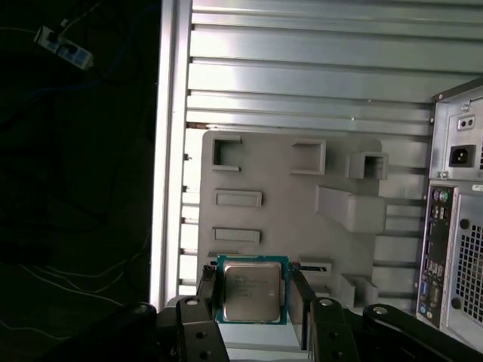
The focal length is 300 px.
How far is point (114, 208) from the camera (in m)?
1.220
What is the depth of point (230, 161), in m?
0.365
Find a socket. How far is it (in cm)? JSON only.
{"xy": [72, 53], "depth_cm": 117.9}
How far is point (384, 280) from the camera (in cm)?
37.4
